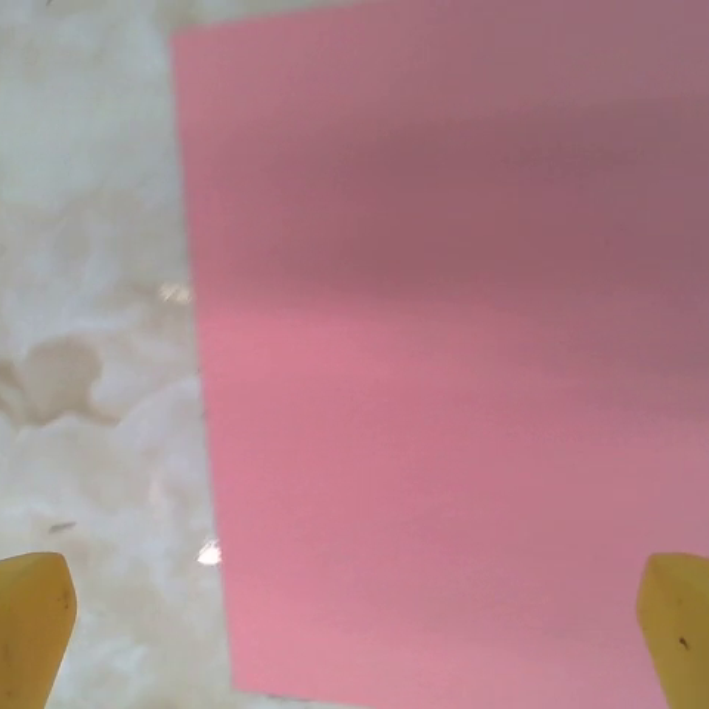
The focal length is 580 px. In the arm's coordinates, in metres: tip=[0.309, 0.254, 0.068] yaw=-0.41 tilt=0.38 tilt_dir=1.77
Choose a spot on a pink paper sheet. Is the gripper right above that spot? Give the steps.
Pink paper sheet: at (508, 242)
Where the gripper would land: (408, 462)
Gap right in the image ≈ 0.025 m
Gap up in the image ≈ 0.056 m
Image right, in the arm's axes = (cos(yaw), sin(yaw)) = (cos(-0.41), sin(-0.41)) = (0.917, -0.399)
Image up, in the arm's axes = (-sin(yaw), cos(yaw)) = (0.399, 0.917)
Move = gap right × image right + gap up × image up = 0.025 × (0.917, -0.399) + 0.056 × (0.399, 0.917) = (0.045, 0.041) m
New position = tip + move = (0.309, 0.254) + (0.045, 0.041) = (0.354, 0.295) m
Length of the move = √(0.045² + 0.041²) = 0.061 m
Lined up (within 0.02 m)? 0.061 ≥ 0.02, so no
